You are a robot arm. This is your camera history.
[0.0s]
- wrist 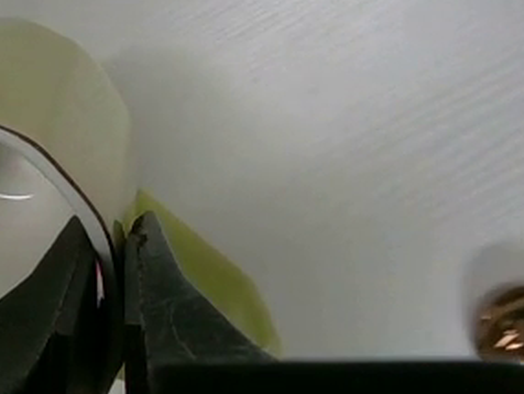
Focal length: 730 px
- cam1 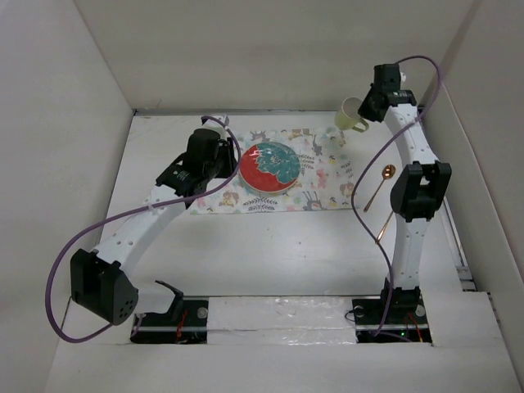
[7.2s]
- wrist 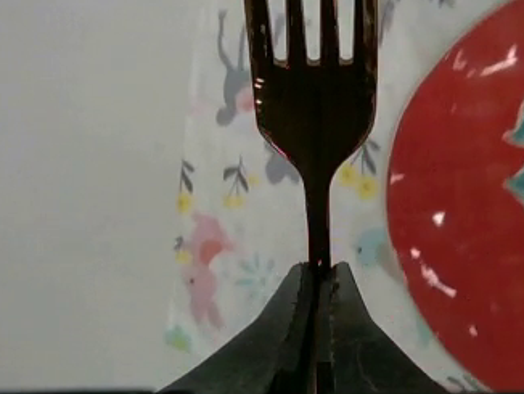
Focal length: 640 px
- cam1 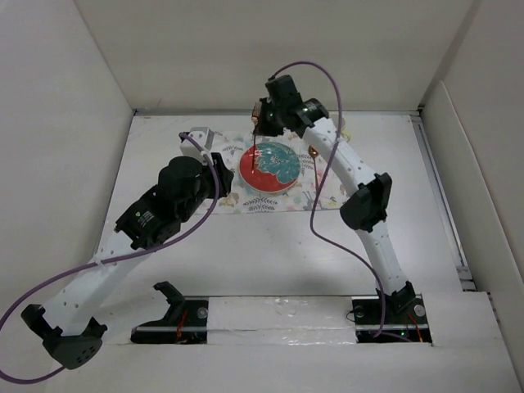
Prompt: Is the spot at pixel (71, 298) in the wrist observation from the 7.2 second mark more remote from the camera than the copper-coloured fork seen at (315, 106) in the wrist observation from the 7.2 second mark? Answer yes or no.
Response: Yes

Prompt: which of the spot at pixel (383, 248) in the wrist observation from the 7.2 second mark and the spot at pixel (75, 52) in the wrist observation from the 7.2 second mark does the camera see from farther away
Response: The spot at pixel (75, 52) in the wrist observation from the 7.2 second mark

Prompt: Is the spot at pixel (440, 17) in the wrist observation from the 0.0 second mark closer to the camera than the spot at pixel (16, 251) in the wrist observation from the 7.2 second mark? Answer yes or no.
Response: Yes

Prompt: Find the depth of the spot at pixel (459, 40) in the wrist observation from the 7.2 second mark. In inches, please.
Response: 12.1 inches

